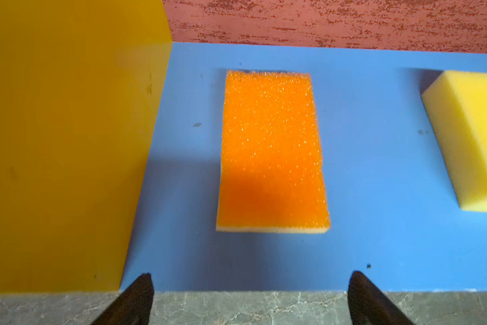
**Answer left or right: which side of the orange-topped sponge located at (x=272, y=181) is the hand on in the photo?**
left

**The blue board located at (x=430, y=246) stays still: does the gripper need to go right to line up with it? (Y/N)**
Y

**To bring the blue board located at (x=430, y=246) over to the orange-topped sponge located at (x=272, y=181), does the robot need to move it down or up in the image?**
up

